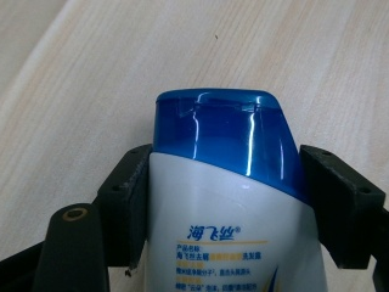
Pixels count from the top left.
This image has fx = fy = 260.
* **nearest pick (the spot at pixel (34,110), the spot at pixel (320,165)):** The spot at pixel (320,165).
* **distance from camera to the spot at pixel (62,169):** 114 mm.
* **the spot at pixel (262,22) / the spot at pixel (34,110) distance:** 111 mm.
* **camera range to the spot at pixel (22,76):** 119 mm.
* **the spot at pixel (88,110) depth from viewpoint:** 118 mm.
